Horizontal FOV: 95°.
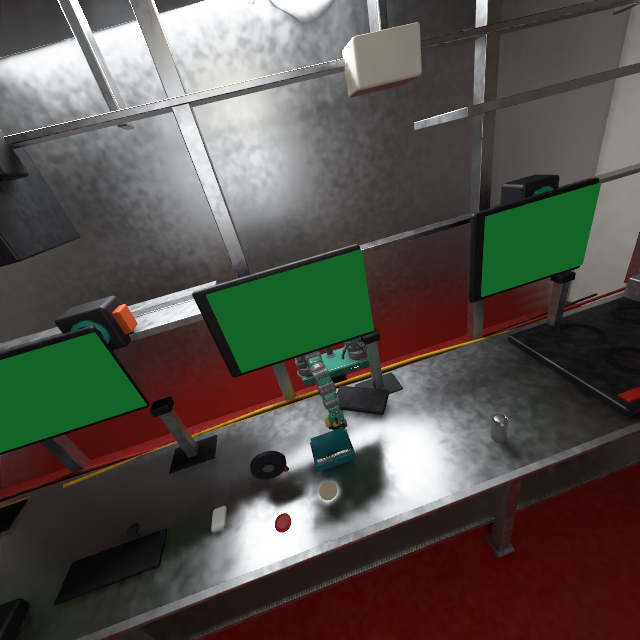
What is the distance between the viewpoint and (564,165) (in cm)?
293.7

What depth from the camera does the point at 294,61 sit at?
6.927 feet

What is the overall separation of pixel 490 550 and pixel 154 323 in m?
2.39

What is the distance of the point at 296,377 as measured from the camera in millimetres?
3369

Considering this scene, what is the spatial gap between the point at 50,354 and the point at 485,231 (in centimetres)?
210.1

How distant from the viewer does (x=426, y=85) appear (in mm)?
2361

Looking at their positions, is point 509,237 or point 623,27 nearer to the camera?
point 509,237

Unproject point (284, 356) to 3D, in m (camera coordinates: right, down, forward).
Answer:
(-0.191, 0.196, 1.574)

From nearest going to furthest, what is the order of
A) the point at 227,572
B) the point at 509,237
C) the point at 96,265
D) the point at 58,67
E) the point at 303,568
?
the point at 227,572, the point at 509,237, the point at 303,568, the point at 58,67, the point at 96,265

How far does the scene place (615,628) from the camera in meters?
1.46

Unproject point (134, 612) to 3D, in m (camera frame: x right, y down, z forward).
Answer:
(-0.762, 1.201, 1.200)

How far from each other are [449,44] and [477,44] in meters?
0.17

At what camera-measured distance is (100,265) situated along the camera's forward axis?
7.928 feet

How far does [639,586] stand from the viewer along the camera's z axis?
1557 mm

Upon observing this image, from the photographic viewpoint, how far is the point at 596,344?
1778 millimetres

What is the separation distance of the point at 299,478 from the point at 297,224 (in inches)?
79.02

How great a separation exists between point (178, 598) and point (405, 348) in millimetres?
2950

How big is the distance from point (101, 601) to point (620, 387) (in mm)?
2644

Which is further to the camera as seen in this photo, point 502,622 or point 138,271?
point 138,271

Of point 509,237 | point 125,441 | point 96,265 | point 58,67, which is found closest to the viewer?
point 509,237

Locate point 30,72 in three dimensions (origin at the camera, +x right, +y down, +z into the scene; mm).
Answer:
(-1830, -1565, 1849)

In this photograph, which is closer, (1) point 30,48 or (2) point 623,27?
(1) point 30,48

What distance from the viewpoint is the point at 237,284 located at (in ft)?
4.44
